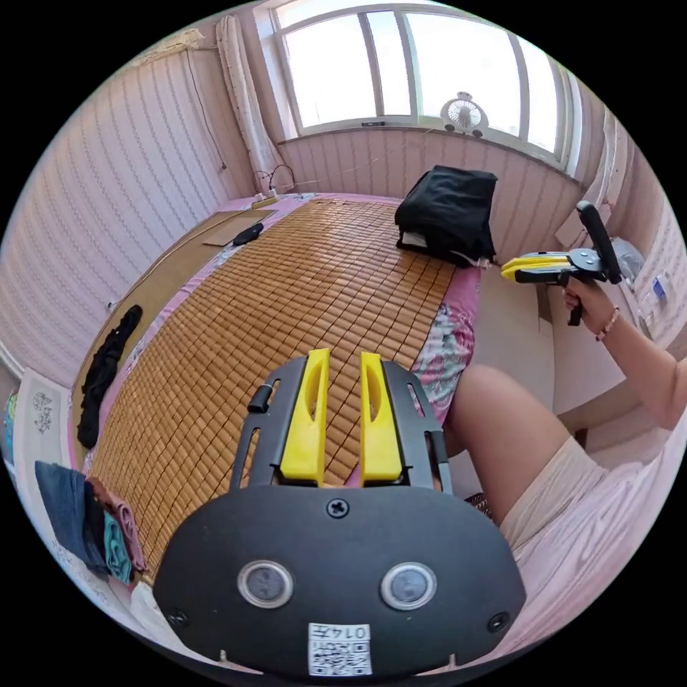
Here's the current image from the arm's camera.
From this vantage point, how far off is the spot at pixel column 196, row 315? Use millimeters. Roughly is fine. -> 596
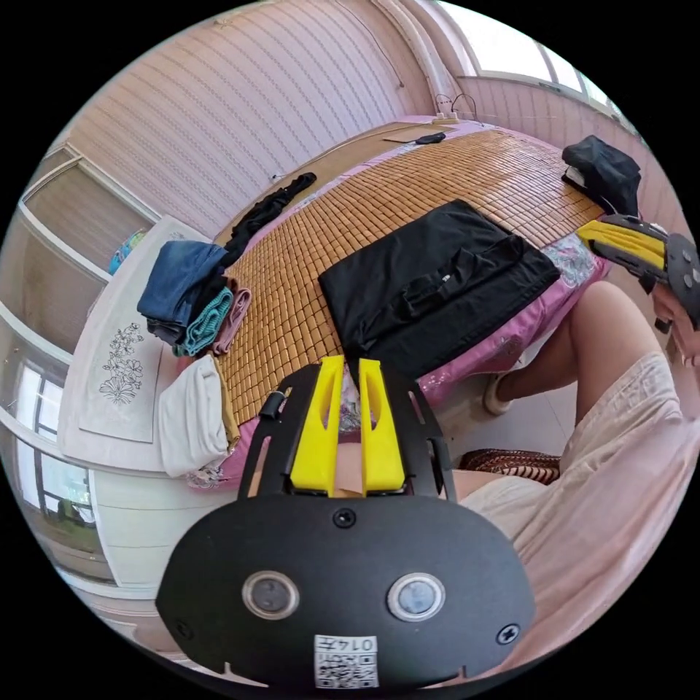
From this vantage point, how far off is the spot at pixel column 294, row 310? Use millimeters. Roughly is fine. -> 545
